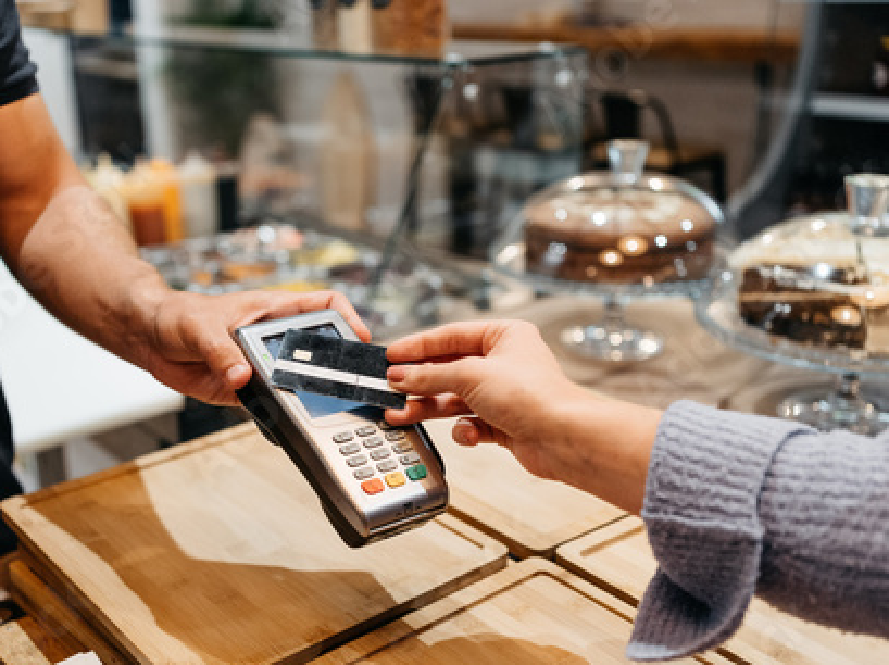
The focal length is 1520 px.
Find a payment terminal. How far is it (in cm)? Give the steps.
Pixel: (344, 442)
Opposite edges: (244, 327), (416, 524)
Span in the image = √((416 − 244)² + (524 − 327)²) = 262 px
Actual span ≈ 19.6 cm
Distance = focal length × actual span / span in the image = 1520 × 19.6 / 262 = 113.7 cm
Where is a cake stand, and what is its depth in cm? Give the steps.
Pixel: (611, 294)
Opposite edges: (585, 355), (644, 142)
Span in the image = √((644 − 585)² + (355 − 142)²) = 221 px
Actual span ≈ 26.1 cm
Distance = focal length × actual span / span in the image = 1520 × 26.1 / 221 = 179.5 cm
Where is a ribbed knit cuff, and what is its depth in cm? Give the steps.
Pixel: (703, 527)
Opposite edges: (677, 657), (727, 411)
Span in the image = √((727 − 677)² + (657 − 411)²) = 251 px
Actual span ≈ 16.9 cm
Distance = focal length × actual span / span in the image = 1520 × 16.9 / 251 = 102.3 cm
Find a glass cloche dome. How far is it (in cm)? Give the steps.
Pixel: (616, 244)
Opposite edges: (496, 268), (724, 222)
Span in the image = √((724 − 496)² + (268 − 222)²) = 233 px
Actual span ≈ 26.5 cm
Distance = focal length × actual span / span in the image = 1520 × 26.5 / 233 = 172.9 cm
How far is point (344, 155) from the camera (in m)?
2.434
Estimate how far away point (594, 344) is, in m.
1.787
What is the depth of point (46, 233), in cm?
141.4
